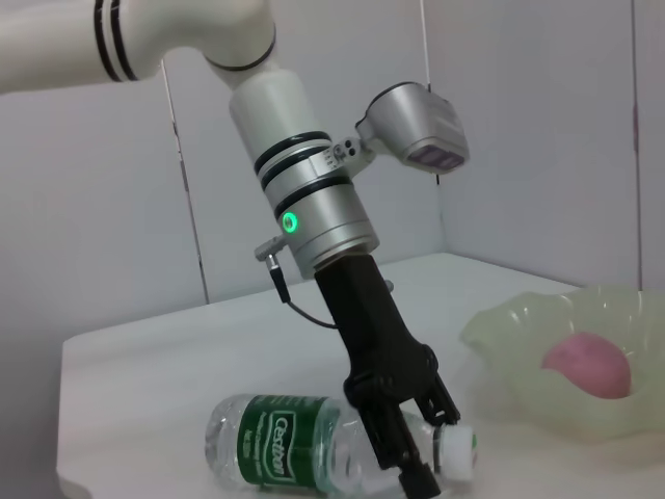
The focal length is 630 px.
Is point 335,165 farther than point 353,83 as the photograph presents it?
No

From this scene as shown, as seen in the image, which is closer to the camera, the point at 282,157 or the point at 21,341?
the point at 282,157

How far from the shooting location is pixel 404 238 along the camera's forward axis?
103.0cm

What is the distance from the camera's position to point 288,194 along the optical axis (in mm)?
385

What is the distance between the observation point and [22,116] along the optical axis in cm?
79.3

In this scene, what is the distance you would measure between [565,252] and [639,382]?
301 millimetres

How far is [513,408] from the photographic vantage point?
505 mm

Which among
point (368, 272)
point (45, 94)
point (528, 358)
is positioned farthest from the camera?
point (45, 94)

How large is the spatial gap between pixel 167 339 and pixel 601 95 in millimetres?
579

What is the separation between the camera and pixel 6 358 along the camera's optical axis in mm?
828

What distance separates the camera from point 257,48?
0.394 meters

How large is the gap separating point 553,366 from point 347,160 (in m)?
0.236

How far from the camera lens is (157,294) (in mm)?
895

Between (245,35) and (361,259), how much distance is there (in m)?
0.152

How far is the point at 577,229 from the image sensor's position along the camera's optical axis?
0.767 metres

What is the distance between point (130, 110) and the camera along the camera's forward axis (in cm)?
83.6

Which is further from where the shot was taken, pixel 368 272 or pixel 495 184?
pixel 495 184

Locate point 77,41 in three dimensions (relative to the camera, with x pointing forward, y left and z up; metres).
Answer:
(0.387, 0.159, 0.128)

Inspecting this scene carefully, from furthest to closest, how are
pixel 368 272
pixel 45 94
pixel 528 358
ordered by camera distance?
pixel 45 94, pixel 528 358, pixel 368 272

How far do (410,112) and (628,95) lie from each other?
0.396 meters

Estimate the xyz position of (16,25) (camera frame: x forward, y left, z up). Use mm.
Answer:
(387, 197, 138)

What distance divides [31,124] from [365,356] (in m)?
0.632

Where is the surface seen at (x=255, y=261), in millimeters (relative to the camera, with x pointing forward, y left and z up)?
(939, 126, -16)
